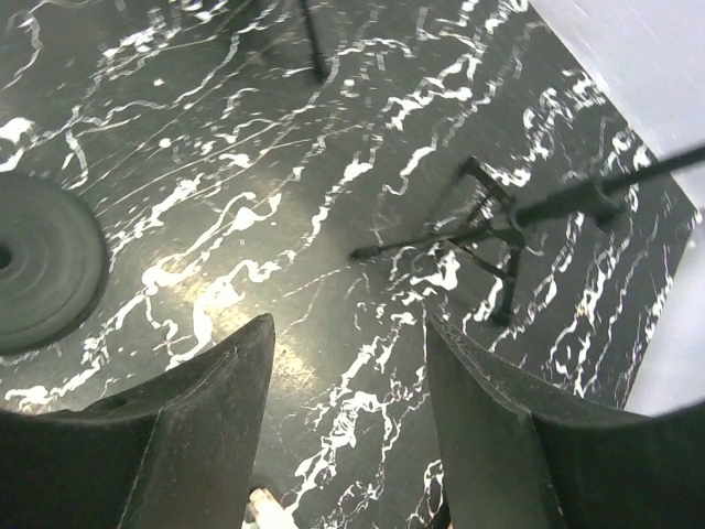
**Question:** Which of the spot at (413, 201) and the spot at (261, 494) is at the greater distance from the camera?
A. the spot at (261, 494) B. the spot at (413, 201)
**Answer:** B

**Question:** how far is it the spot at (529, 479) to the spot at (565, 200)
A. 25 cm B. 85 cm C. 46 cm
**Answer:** A

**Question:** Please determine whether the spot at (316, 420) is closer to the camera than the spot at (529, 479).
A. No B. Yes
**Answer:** A

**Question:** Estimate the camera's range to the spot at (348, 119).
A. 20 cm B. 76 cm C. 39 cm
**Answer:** C

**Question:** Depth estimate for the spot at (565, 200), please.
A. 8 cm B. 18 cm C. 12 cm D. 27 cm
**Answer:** D

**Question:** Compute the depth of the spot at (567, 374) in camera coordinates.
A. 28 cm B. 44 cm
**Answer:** B

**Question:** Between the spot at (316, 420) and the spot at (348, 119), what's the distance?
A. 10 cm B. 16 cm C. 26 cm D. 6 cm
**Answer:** C

